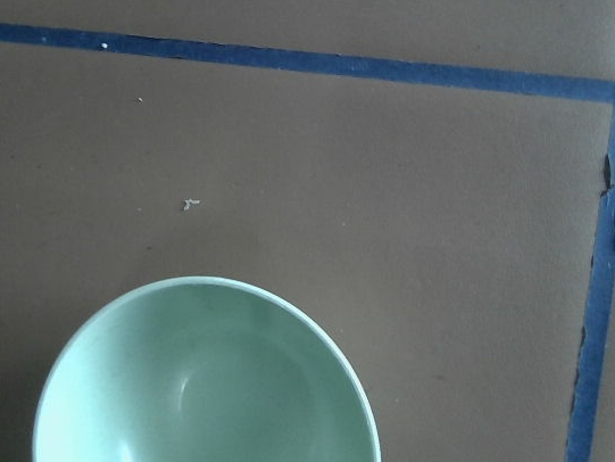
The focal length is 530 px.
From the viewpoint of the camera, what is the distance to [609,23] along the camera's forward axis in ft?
0.770

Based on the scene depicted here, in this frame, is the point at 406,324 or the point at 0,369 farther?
the point at 0,369

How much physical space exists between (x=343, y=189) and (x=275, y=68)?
68 mm

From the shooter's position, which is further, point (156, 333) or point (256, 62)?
point (256, 62)

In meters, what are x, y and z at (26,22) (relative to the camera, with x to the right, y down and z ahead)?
(-0.150, -0.111, 0.274)

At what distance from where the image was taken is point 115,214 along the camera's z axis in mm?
265

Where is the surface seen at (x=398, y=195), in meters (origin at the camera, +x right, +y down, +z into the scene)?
(0.043, -0.017, 0.246)

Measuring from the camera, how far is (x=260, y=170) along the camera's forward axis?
255 mm

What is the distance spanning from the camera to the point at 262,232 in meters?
0.255

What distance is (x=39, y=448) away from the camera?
0.207 meters

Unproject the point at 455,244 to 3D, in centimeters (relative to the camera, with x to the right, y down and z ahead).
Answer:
(6.8, 0.6, 24.2)

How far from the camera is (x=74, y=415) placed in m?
0.218

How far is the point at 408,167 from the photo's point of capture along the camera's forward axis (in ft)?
0.806

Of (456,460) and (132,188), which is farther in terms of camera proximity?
(132,188)

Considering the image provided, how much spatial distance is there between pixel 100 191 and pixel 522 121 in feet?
0.681

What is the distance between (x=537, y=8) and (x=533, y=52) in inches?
0.81

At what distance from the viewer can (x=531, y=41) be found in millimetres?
239

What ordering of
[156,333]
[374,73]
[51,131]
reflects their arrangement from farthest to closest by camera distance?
[51,131] → [374,73] → [156,333]

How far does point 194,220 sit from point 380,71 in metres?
0.115

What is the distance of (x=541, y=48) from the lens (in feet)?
0.782

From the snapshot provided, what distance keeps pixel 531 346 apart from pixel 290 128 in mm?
149

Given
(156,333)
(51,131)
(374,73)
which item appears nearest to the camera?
(156,333)

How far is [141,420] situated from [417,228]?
6.09 inches
